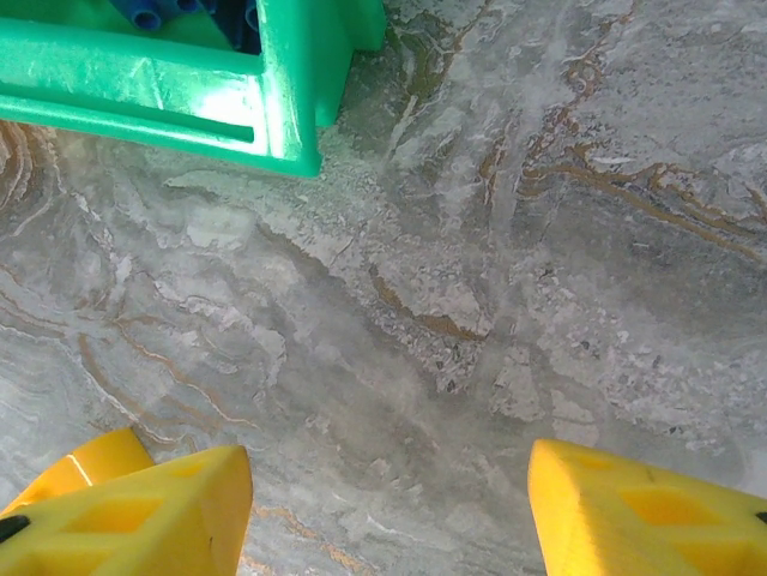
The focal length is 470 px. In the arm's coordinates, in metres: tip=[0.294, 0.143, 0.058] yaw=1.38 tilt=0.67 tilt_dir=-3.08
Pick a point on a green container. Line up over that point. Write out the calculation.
Green container: pixel (171, 87)
Where the gripper would land: (418, 441)
Gap right in the picture ≈ -0.057 m
Gap up in the picture ≈ 0.094 m
Picture right, in the arm's axes = (cos(yaw), sin(yaw)) = (cos(1.38), sin(1.38)) = (0.190, 0.982)
Picture up, in the arm's axes = (-sin(yaw), cos(yaw)) = (-0.982, 0.190)
Move = gap right × picture right + gap up × picture up = -0.057 × (0.190, 0.982) + 0.094 × (-0.982, 0.190) = (-0.103, -0.038) m
Target = tip + move = (0.294, 0.143) + (-0.103, -0.038) = (0.191, 0.105) m
Distance to move = √((-0.103)² + (-0.038)²) = 0.110 m
Already lined up (within 0.02 m)? 0.110 ≥ 0.02, so no
